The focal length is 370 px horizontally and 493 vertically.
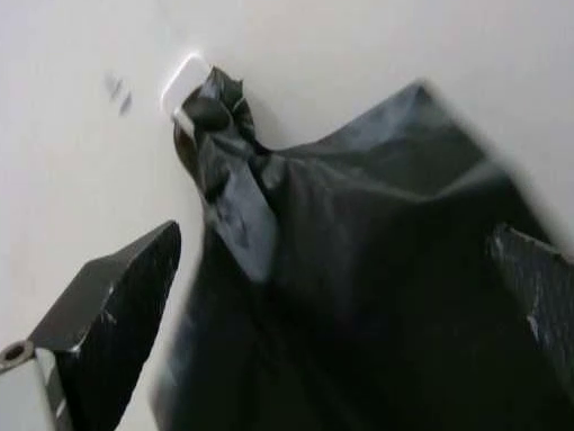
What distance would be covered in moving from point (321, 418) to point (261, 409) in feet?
0.162

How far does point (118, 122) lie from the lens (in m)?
0.349

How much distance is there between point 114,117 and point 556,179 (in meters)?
0.387

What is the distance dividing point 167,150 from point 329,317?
7.55 inches

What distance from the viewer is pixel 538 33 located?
269 millimetres

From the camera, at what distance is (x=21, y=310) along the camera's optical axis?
414 millimetres

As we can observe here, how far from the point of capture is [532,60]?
0.273 metres

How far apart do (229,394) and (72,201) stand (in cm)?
22.1

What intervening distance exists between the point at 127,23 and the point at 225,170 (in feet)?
0.500

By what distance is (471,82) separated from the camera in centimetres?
28.4

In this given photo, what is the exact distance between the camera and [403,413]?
272 millimetres

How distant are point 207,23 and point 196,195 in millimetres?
115

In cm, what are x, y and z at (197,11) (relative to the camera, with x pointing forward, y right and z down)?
(31.5, -7.6, -13.0)

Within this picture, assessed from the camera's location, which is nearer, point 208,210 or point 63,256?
point 208,210

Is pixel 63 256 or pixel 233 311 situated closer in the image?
pixel 233 311

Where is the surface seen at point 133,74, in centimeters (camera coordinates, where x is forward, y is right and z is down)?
(33.7, -14.0, -9.6)

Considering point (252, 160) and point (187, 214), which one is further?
point (187, 214)

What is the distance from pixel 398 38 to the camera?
28.8cm

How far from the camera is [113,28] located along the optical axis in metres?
0.332

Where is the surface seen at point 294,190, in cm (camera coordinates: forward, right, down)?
(26.6, 0.5, -1.3)

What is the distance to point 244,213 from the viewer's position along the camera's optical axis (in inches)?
10.72
